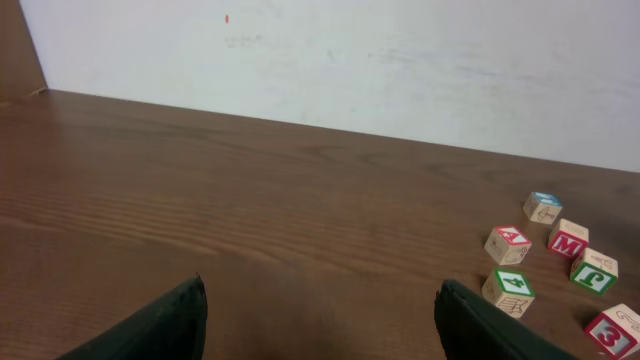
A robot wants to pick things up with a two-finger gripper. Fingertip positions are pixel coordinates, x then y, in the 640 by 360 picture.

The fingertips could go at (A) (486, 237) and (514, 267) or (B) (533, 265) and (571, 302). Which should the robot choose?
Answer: A

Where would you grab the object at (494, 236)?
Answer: [[476, 236], [532, 266]]

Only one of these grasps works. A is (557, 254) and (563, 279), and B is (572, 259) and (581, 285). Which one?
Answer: B

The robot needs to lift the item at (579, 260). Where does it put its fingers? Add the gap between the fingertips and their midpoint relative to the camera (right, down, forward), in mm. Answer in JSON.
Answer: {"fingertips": [[559, 263], [617, 290]], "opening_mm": 53, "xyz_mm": [285, 103, 346]}

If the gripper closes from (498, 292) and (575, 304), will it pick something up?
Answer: No

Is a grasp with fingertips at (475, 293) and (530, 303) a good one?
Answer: Yes

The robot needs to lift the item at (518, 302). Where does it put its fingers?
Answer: [[463, 292], [541, 304]]

